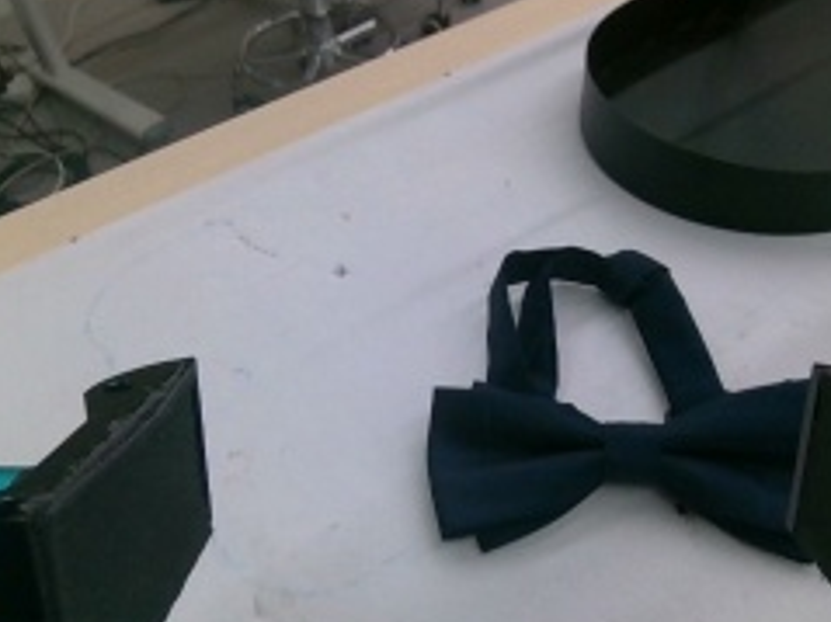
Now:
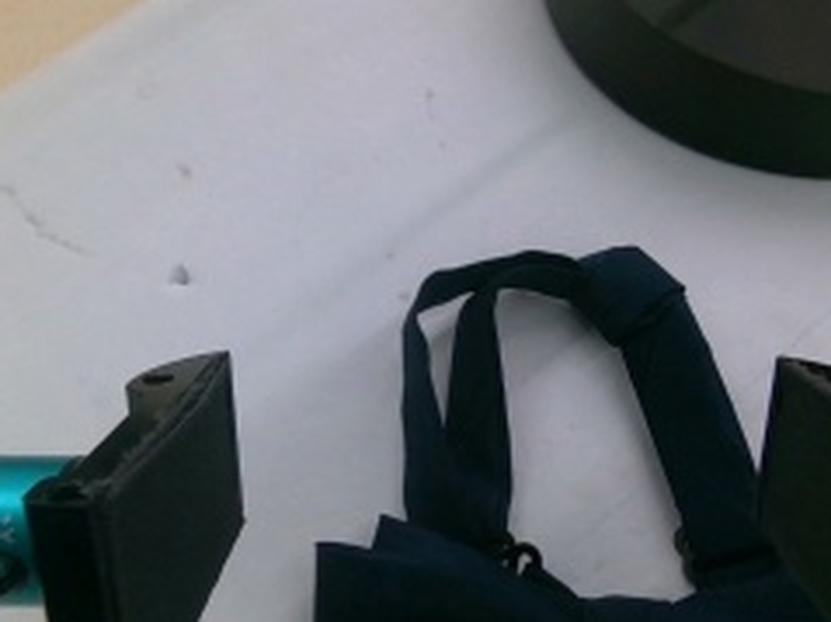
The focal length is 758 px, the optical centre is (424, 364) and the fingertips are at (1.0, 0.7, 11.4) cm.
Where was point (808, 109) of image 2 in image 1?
[745, 181]
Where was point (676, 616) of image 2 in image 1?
[663, 429]
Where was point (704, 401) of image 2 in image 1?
[680, 330]
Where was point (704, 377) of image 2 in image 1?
[680, 316]
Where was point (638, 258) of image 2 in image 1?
[638, 256]
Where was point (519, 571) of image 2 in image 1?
[563, 415]
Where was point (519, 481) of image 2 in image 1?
[563, 382]
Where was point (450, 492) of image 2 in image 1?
[518, 370]
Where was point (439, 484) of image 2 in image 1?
[512, 365]
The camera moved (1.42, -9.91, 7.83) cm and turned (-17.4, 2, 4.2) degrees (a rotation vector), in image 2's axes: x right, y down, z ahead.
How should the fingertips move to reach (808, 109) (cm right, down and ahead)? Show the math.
Match in image 1: (745, 181)
Lens distortion: small
Corrected for the turn = (745, 181) rotated by (17.4, -2, -4.2) degrees = (731, -112)
Shift in y = -112 - 109 = -221 px
Pixels from centre = -112 - 364 = -476 px
Depth = (focal length * move down - pixels from centre * move ahead) / shift = (758 * (-9.91) - (-476) * 7.83) / (-221) = (-7511.78 - (-3727.08)) / (-221) = -3784.7 / (-221) = 17.1 cm
Right of the camera = (x - centre x) * depth / focal length = (808 - 424) * 17.1 / 758 = 8.7 cm
Down from the camera = (y - centre y) * depth / focal length = (109 - 364) * 17.1 / 758 = -5.8 cm
Offset = (right, down, depth) - fingertips = (8.7, -5.8, 17.1) - (1.0, 0.7, 11.4) = (7.7, -6.5, 5.7) cm
Between the fingers? no
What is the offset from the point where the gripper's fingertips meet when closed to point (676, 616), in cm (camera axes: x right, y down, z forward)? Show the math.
Match in image 1: (663, 429)
Lens distortion: small
Corrected for the turn = (663, 429) rotated by (17.4, -2, -4.2) degrees = (635, 179)
Shift in y = 179 - 616 = -437 px
Pixels from centre = 179 - 364 = -185 px
Depth = (focal length * move down - pixels from centre * move ahead) / shift = (758 * (-9.91) - (-185) * 7.83) / (-437) = (-7511.78 - (-1448.55)) / (-437) = -6063.23 / (-437) = 13.9 cm
Right of the camera = (x - centre x) * depth / focal length = (676 - 424) * 13.9 / 758 = 4.6 cm
Down from the camera = (y - centre y) * depth / focal length = (616 - 364) * 13.9 / 758 = 4.6 cm
Offset = (right, down, depth) - fingertips = (4.6, 4.6, 13.9) - (1.0, 0.7, 11.4) = (3.6, 3.9, 2.5) cm
Between the fingers? no
